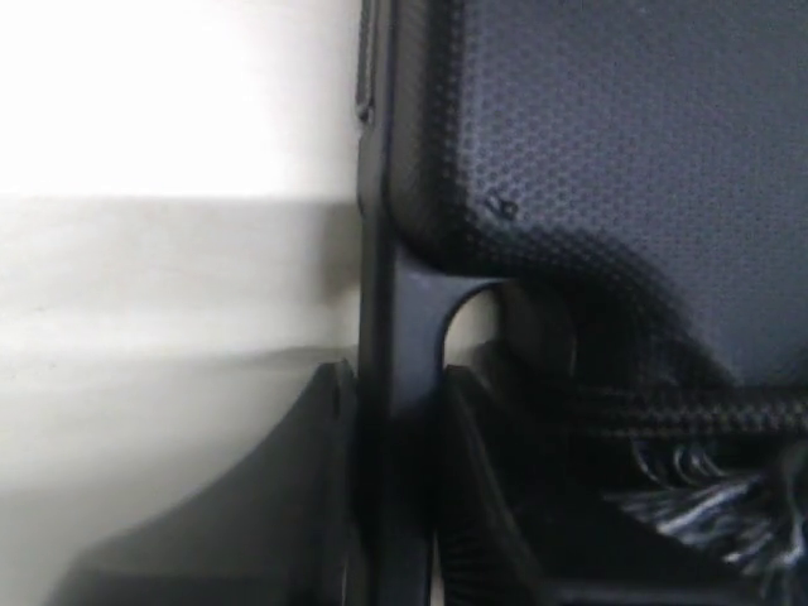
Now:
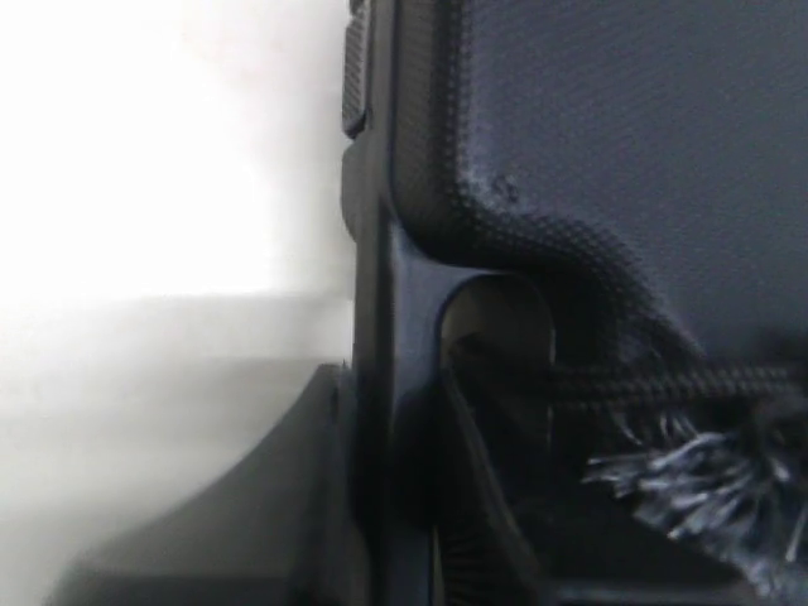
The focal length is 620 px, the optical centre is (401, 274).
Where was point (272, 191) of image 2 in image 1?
[266, 43]
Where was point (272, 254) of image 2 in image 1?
[267, 128]
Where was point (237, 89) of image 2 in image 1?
out of view
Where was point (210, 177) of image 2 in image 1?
[183, 20]
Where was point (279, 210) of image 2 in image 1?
[276, 69]
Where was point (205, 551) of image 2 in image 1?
on the gripper
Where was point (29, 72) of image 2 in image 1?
out of view
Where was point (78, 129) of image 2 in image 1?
out of view
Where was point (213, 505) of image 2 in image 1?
on the gripper
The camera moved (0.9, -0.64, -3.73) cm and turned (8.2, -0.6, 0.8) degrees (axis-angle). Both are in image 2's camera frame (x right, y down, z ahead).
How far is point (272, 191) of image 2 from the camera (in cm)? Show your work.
Same point in image 1: (266, 43)
Lens distortion: small
Without the rotation = (266, 43) rotated by (-8.2, 0.6, -0.8) degrees = (276, 142)
Shift in y = 142 - 191 = -49 px
Pixels from centre = 142 - 274 = -132 px
Depth = (focal length * move down - pixels from centre * move ahead) / shift = (620 * (-0.64) - (-132) * (-3.73)) / (-49) = (-396.8 - 492.36) / (-49) = -889.16 / (-49) = 18.1 cm
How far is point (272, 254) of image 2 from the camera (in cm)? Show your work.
Same point in image 1: (267, 128)
Lens distortion: small
Without the rotation = (267, 128) rotated by (-8.2, 0.6, -0.8) degrees = (275, 221)
Shift in y = 221 - 254 = -33 px
Pixels from centre = 221 - 274 = -53 px
Depth = (focal length * move down - pixels from centre * move ahead) / shift = (620 * (-0.64) - (-53) * (-3.73)) / (-33) = (-396.8 - 197.69) / (-33) = -594.49 / (-33) = 18.0 cm
